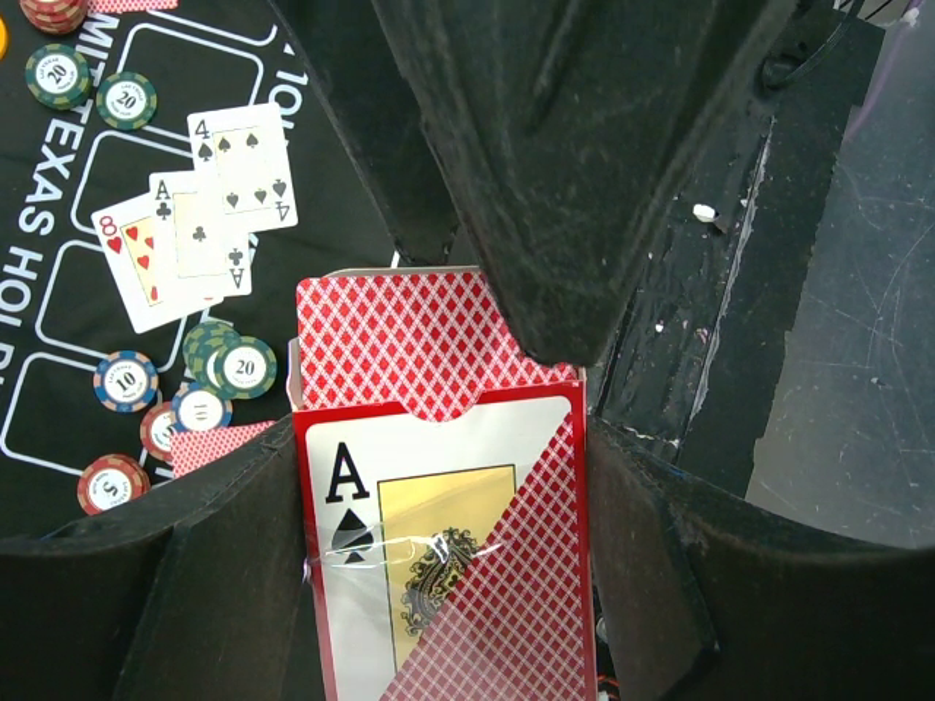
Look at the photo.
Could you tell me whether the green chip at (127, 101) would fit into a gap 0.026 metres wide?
No
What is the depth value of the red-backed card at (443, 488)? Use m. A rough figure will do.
The camera is 0.13 metres from the red-backed card at (443, 488).
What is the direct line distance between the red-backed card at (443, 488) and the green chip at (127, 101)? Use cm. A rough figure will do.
39 centimetres or so.
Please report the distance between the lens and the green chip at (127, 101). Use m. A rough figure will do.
0.38 metres from the camera.
